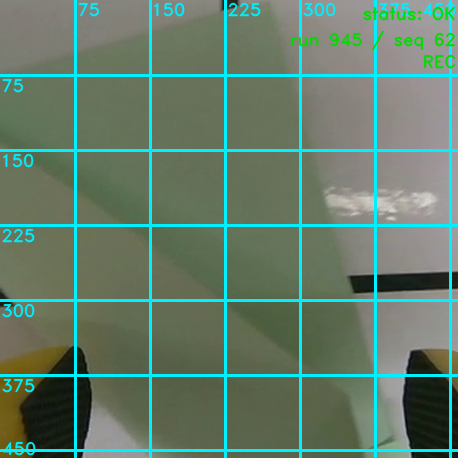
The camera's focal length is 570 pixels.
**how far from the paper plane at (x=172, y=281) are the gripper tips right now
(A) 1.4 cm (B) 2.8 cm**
B

